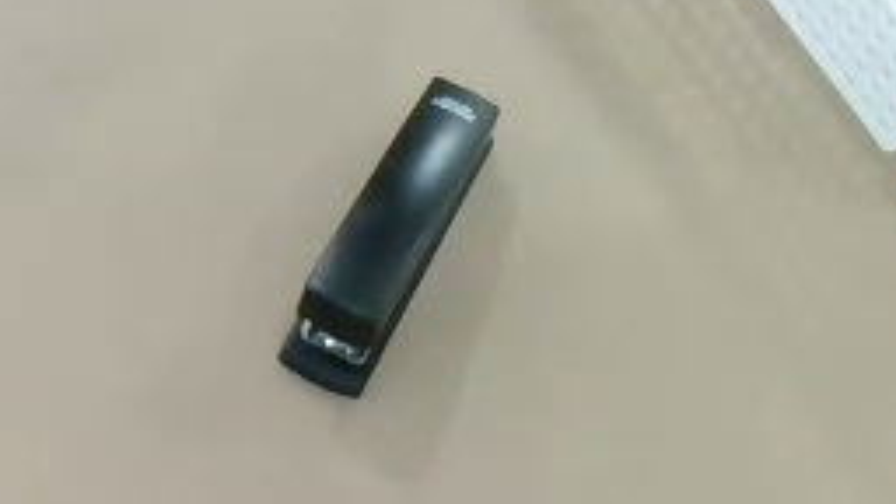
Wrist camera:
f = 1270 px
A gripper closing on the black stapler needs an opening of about 3.1 cm.
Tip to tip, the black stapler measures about 11.9 cm.
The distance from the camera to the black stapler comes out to 41.4 cm.
